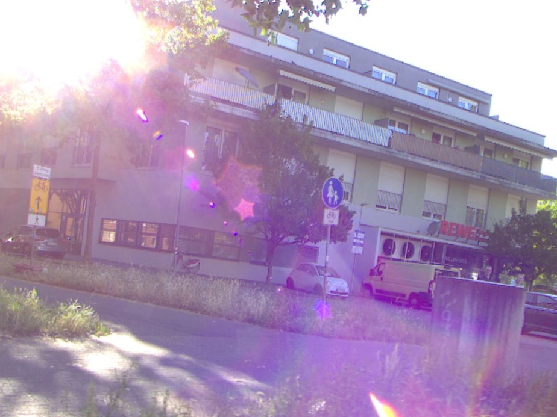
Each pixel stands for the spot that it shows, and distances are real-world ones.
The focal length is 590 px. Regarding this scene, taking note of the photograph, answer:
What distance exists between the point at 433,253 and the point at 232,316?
26.1 m

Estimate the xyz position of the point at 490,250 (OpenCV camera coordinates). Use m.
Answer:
(13.22, 2.56, 37.46)

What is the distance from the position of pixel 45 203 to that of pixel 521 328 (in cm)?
1335

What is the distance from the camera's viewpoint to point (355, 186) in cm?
3529

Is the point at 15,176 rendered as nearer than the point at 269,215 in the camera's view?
No

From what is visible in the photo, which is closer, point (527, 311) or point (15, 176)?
point (527, 311)

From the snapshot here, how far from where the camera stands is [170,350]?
8002 millimetres

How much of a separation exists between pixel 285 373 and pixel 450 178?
33.8 metres

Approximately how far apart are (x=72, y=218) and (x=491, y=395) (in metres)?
33.9

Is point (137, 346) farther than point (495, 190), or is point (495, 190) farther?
point (495, 190)

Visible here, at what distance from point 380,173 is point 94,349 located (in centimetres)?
3019

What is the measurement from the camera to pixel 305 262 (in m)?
33.5

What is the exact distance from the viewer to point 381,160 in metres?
36.0

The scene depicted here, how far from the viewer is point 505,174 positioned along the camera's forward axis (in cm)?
3943

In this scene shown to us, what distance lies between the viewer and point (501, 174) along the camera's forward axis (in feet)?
129

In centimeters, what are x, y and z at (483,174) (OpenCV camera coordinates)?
(1295, -199, 3850)

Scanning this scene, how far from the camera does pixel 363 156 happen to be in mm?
35526

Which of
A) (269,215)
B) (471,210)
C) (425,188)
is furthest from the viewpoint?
(471,210)

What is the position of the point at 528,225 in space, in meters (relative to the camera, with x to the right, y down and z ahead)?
(14.87, 1.03, 35.99)

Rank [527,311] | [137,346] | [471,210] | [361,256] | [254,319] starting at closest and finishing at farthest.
1. [527,311]
2. [137,346]
3. [254,319]
4. [361,256]
5. [471,210]

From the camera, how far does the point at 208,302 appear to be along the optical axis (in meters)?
12.5

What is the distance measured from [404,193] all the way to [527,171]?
9.38 meters

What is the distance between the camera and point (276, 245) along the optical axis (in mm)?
27413
